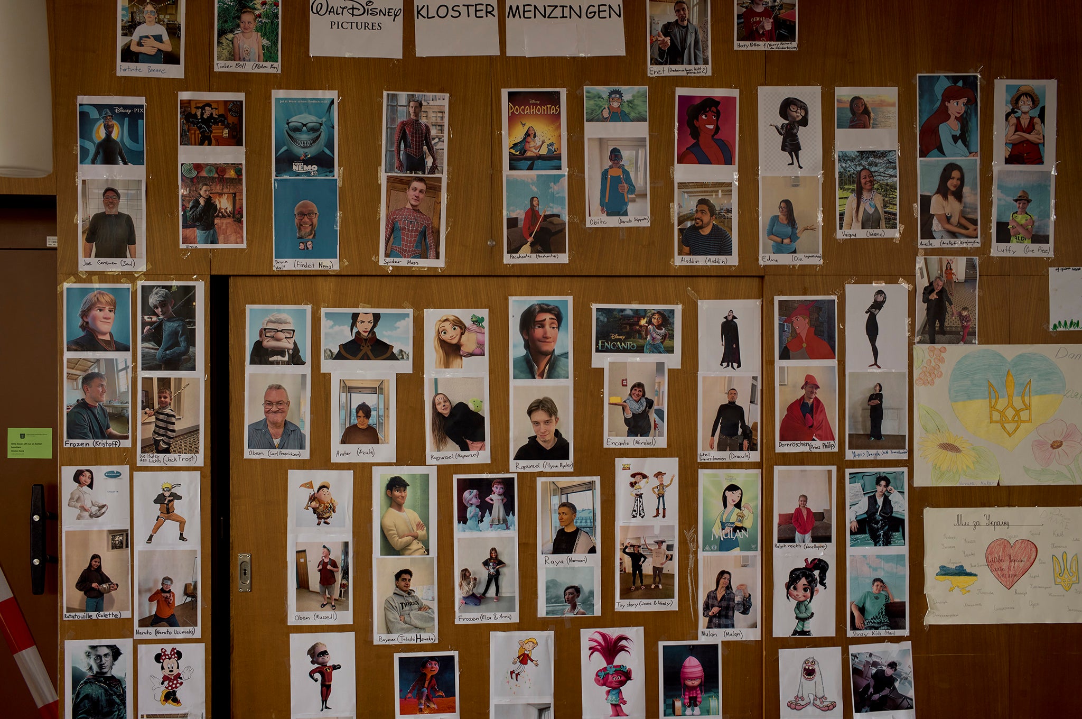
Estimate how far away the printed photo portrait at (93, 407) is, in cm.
236.5
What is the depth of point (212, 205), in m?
2.365
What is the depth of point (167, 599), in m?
2.369
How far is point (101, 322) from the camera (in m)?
2.361
